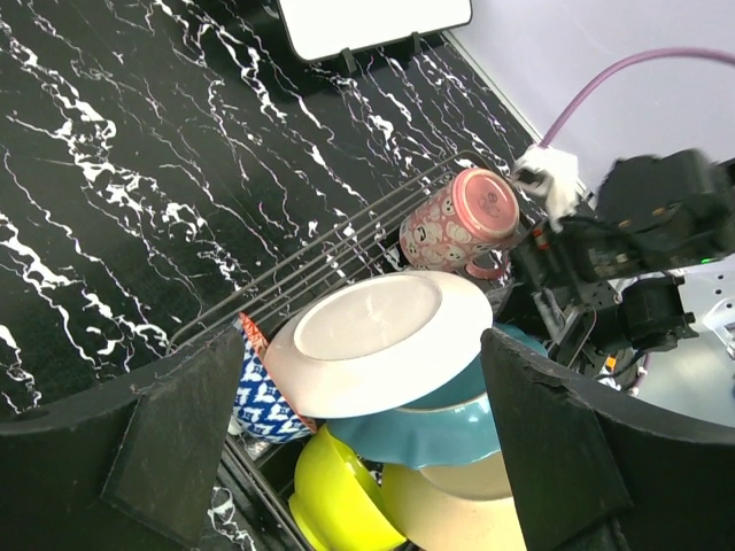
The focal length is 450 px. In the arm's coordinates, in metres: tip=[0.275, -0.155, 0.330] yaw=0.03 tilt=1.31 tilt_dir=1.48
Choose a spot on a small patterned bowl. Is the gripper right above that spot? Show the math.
Small patterned bowl: pixel (264, 413)
Going straight down, the gripper lands at: (249, 412)
Error right in the picture ≈ 0.011 m
Error up in the picture ≈ 0.000 m
Picture right, in the arm's axes = (cos(yaw), sin(yaw)) = (cos(0.03), sin(0.03)) = (1.000, 0.030)
Picture up, in the arm's axes = (-sin(yaw), cos(yaw)) = (-0.030, 1.000)
Move = error right × picture right + error up × picture up = 0.011 × (1.000, 0.030) + 0.000 × (-0.030, 1.000) = (0.011, 0.000) m
New position = tip + move = (0.275, -0.155) + (0.011, 0.000) = (0.286, -0.155) m
Distance to move = √(0.011² + 0.000²) = 0.011 m
Lined up (within 0.02 m)? 0.011 < 0.02, so yes
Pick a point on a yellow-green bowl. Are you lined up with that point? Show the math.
Yellow-green bowl: pixel (338, 507)
Going straight down, the gripper lands at: (249, 412)
Error right in the picture ≈ 0.070 m
Error up in the picture ≈ -0.062 m
Picture right, in the arm's axes = (cos(yaw), sin(yaw)) = (cos(0.03), sin(0.03)) = (1.000, 0.030)
Picture up, in the arm's axes = (-sin(yaw), cos(yaw)) = (-0.030, 1.000)
Move = error right × picture right + error up × picture up = 0.070 × (1.000, 0.030) + (-0.062) × (-0.030, 1.000) = (0.072, -0.060) m
New position = tip + move = (0.275, -0.155) + (0.072, -0.060) = (0.347, -0.215) m
Distance to move = √(0.072² + (-0.060)²) = 0.094 m
Lined up (within 0.02 m)? 0.094 ≥ 0.02, so no
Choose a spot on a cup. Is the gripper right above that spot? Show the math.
Cup: pixel (467, 218)
Going straight down, the gripper lands at: (249, 412)
Error right in the picture ≈ 0.191 m
Error up in the picture ≈ 0.199 m
Picture right, in the arm's axes = (cos(yaw), sin(yaw)) = (cos(0.03), sin(0.03)) = (1.000, 0.030)
Picture up, in the arm's axes = (-sin(yaw), cos(yaw)) = (-0.030, 1.000)
Move = error right × picture right + error up × picture up = 0.191 × (1.000, 0.030) + 0.199 × (-0.030, 1.000) = (0.185, 0.205) m
New position = tip + move = (0.275, -0.155) + (0.185, 0.205) = (0.460, 0.050) m
Distance to move = √(0.185² + 0.205²) = 0.276 m
Lined up (within 0.02 m)? 0.276 ≥ 0.02, so no
